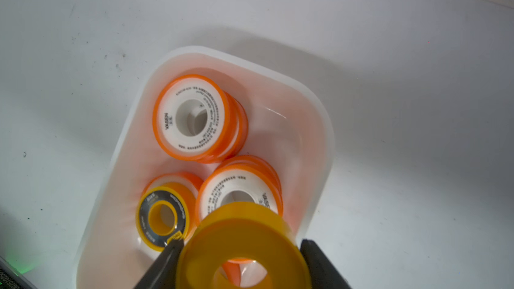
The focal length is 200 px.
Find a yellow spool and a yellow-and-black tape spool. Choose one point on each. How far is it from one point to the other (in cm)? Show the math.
Yellow spool: pixel (241, 229), depth: about 7.4 cm
Yellow-and-black tape spool: pixel (160, 227), depth: about 18.4 cm
Gap across the image: about 8.5 cm
Depth gap = 18.4 - 7.4 = 11.0 cm
Total distance = sqrt(gap across the image^2 + depth gap^2) = sqrt(8.5^2 + 11.0^2) = 13.9 cm
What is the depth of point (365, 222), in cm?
18.8
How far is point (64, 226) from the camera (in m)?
0.26
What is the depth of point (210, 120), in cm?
17.3
